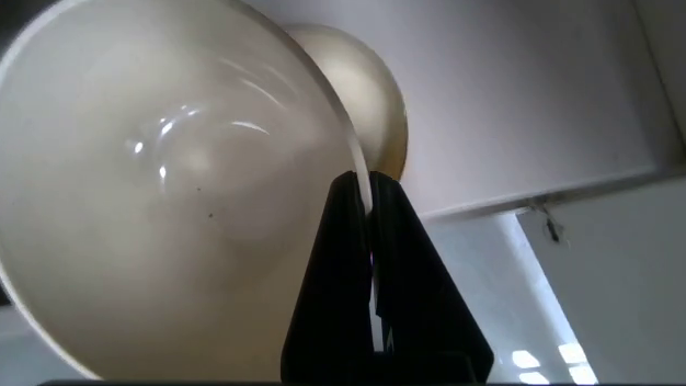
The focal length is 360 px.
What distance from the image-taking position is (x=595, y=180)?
0.804ft

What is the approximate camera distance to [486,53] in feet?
0.849

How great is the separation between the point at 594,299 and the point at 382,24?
12.77 inches

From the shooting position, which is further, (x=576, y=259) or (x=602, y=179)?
(x=576, y=259)

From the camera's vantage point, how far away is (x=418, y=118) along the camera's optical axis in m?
0.268

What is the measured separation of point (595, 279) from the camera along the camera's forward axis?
1.078 ft

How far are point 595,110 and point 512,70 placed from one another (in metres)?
0.059

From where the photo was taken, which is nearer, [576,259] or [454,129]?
[454,129]

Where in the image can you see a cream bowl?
[153, 182]

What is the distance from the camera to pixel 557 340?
0.552 m

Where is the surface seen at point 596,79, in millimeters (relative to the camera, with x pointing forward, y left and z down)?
(241, -170, -76)

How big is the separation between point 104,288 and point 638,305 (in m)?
0.352

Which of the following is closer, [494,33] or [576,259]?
[494,33]

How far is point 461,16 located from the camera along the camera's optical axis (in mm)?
265

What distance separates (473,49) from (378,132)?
91 millimetres

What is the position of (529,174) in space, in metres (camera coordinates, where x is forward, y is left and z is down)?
(0.247, -0.128, -0.012)

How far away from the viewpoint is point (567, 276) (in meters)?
0.399

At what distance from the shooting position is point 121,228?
18.2cm
